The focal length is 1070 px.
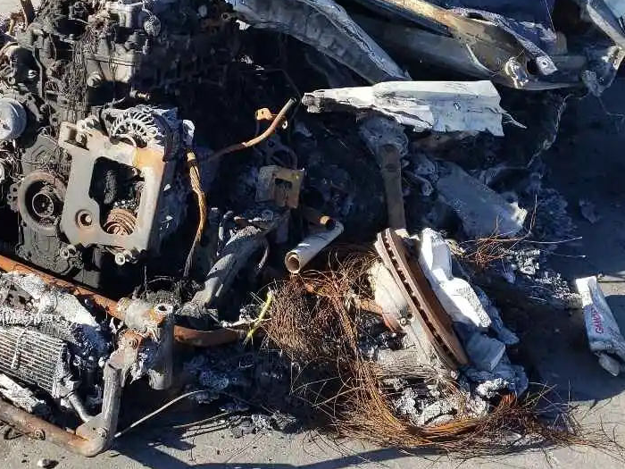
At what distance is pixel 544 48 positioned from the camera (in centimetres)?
444

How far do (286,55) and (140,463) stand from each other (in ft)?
5.66

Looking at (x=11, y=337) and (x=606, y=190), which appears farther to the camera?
(x=606, y=190)

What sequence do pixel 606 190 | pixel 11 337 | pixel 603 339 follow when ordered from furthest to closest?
pixel 606 190
pixel 603 339
pixel 11 337

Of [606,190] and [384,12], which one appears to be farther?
[606,190]

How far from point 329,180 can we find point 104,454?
4.40 feet

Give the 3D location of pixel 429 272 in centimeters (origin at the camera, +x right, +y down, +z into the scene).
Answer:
(40, 12, 370)

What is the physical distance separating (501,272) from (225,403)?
119cm

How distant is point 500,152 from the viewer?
15.7 feet

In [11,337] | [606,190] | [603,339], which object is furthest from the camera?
[606,190]

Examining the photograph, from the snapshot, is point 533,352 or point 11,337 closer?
point 11,337

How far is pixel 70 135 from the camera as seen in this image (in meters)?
3.57

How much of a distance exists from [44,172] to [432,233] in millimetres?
1367

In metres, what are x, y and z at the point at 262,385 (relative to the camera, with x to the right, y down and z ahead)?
(-0.16, 0.48, 3.50)

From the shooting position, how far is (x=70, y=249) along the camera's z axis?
362 centimetres

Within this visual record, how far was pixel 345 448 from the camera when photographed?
3.37m

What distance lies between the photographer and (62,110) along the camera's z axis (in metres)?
3.72

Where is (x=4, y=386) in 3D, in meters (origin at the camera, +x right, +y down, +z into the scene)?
(-0.93, 0.46, 3.25)

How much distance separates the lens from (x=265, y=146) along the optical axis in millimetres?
3944

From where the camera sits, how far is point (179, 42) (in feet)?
12.3

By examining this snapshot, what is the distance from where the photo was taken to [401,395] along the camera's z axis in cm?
353

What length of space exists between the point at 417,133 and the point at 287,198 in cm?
78

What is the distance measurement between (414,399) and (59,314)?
116cm
